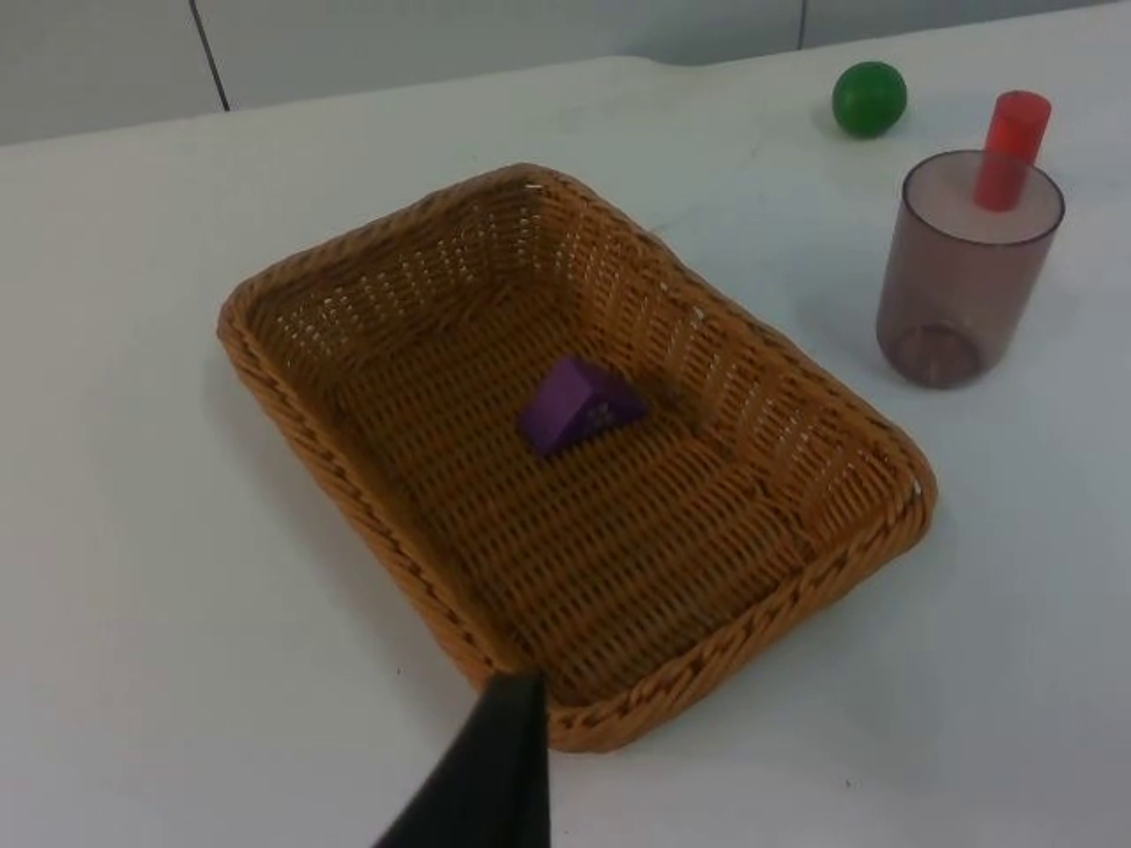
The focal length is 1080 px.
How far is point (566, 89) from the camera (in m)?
0.756
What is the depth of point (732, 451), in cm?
52.0
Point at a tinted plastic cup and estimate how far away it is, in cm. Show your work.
Pixel: (964, 264)
Endpoints: (891, 249), (1031, 293)
Size in the image = √((1031 - 891)² + (293 - 249)²) = 147 px
True size ≈ 6.6 cm
Distance from the camera = focal length · true size / size in the image = 1080 · 6.6 / 147 = 48.5 cm
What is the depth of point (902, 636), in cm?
45.3
